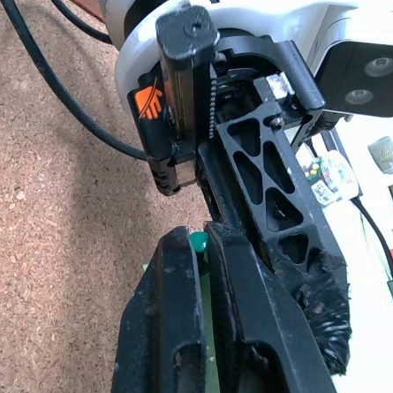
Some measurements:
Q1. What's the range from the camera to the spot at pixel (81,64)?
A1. 21.8 cm

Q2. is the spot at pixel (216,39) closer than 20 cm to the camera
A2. yes

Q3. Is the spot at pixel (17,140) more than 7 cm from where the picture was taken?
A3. yes

